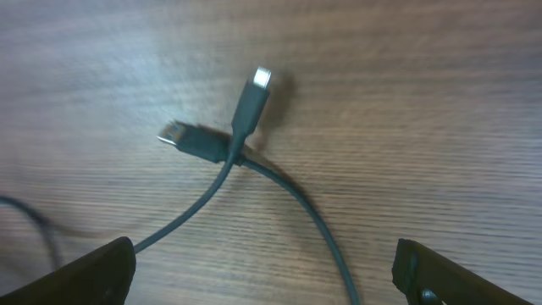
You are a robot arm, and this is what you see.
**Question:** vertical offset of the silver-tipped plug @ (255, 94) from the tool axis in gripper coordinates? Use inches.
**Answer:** 1.7 inches up

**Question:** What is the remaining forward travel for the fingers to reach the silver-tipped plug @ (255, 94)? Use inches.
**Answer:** 2.2 inches

